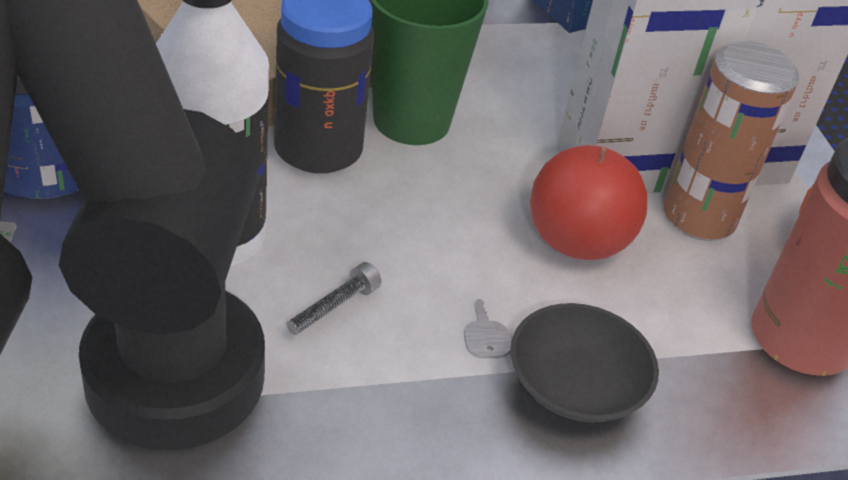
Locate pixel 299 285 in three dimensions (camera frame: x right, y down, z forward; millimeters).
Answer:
(-78, 29, 694)

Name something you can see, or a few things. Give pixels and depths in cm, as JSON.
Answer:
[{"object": "jar", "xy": [322, 82], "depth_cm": 71.2}, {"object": "key", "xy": [486, 336], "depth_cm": 67.7}]

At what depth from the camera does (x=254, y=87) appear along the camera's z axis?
0.62 meters

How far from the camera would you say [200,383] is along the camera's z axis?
0.59 meters

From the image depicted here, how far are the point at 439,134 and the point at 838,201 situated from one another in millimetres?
300

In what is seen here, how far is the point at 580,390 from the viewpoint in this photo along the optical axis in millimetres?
653

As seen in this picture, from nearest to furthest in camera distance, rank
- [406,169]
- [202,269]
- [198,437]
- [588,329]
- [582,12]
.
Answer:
[202,269] → [198,437] → [588,329] → [406,169] → [582,12]

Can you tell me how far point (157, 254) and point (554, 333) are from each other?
271mm

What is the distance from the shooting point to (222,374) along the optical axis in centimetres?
59.3

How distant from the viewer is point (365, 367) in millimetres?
653

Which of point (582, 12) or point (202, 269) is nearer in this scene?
point (202, 269)

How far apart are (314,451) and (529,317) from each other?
15.3 centimetres

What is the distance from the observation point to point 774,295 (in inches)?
26.47

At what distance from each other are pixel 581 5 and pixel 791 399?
1.300 ft

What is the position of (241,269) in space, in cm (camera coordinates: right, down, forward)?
(-11.5, 1.9, 69.9)

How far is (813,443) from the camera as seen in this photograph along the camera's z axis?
2.132 ft

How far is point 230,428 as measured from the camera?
603 millimetres

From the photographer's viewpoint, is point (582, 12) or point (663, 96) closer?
point (663, 96)
